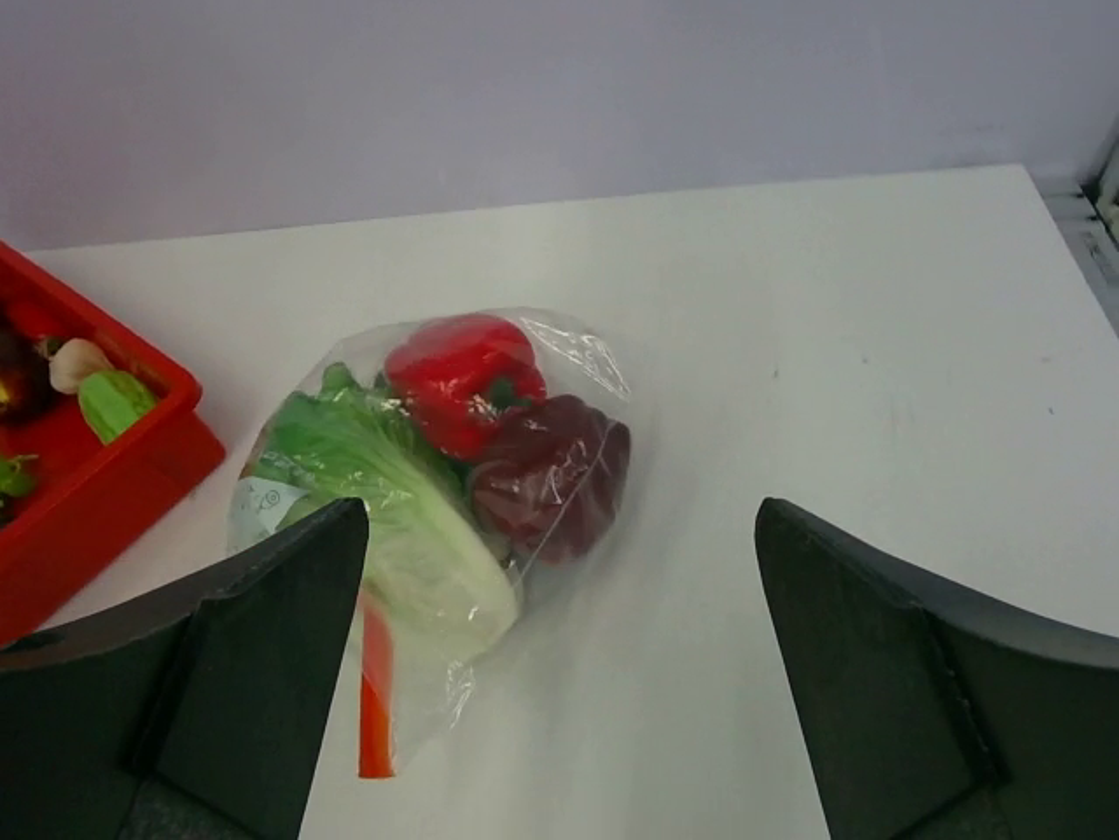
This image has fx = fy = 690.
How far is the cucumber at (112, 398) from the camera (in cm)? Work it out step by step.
Actual size ≈ 4.5 cm
Edge pixels: (86, 420), (137, 378)
Apparent size = √((137 - 86)² + (420 - 378)²) = 66 px
Distance = focal length × actual size / apparent size = 690 × 4.5 / 66 = 47.0 cm
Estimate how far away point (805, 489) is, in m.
0.418
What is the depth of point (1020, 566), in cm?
36.9
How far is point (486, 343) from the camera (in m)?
0.373
